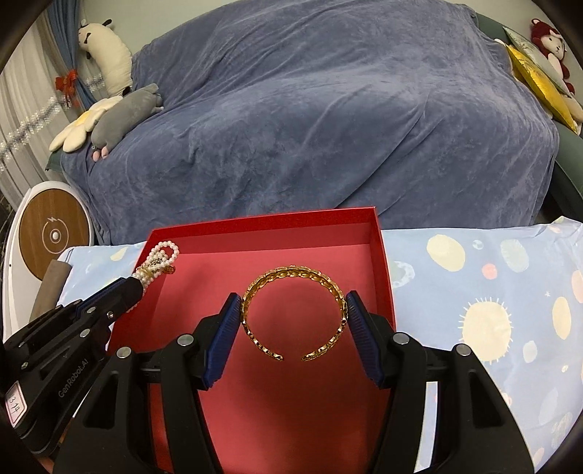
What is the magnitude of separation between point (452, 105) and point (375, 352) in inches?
27.17

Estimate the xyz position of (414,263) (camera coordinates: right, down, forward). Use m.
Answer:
(0.119, 0.026, 0.194)

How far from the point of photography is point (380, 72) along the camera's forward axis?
1.899 ft

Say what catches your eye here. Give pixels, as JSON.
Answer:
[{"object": "gold cuff", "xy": [294, 277]}]

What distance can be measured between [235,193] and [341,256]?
1.798ft

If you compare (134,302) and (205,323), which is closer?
(205,323)

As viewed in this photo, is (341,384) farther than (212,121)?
No

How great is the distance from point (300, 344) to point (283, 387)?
0.039 meters

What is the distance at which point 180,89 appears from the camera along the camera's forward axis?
0.860 metres

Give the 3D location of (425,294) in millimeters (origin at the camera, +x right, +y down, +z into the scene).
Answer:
(120, 52, 172)

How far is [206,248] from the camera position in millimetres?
241

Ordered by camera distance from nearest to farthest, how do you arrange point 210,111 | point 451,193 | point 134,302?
1. point 134,302
2. point 451,193
3. point 210,111

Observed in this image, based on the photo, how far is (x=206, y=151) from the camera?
60.7 centimetres

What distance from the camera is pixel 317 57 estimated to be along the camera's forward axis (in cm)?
66.5

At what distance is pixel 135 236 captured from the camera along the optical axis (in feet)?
2.907

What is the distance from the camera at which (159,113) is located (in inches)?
32.04

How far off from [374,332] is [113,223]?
3.958 ft

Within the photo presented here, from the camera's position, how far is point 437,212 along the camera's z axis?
1.928 feet
